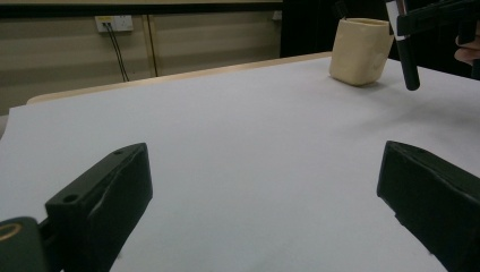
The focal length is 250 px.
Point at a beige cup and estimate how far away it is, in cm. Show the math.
Pixel: (363, 39)
Opposite edges: (334, 44), (386, 57)
Size in the image = √((386 - 334)² + (57 - 44)²) = 54 px
Physical size ≈ 9.5 cm
Depth = focal length × physical size / size in the image = 250 × 9.5 / 54 = 44.0 cm
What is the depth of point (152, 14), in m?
1.022
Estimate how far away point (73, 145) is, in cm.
28.0
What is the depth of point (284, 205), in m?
0.214
